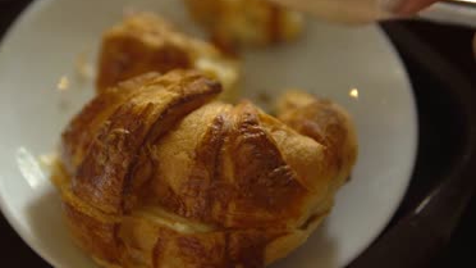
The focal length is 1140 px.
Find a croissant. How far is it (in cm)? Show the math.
Location: (160, 53)
Edges: (101, 45), (239, 67)
Size in pixels = √((239 − 101)² + (67 − 45)²) = 140 px
Physical size ≈ 5.8 cm
Distance = focal length × physical size / size in pixels = 1140 × 5.8 / 140 = 47.2 cm
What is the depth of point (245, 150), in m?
0.398
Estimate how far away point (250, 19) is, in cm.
49.7
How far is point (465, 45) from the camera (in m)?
0.491
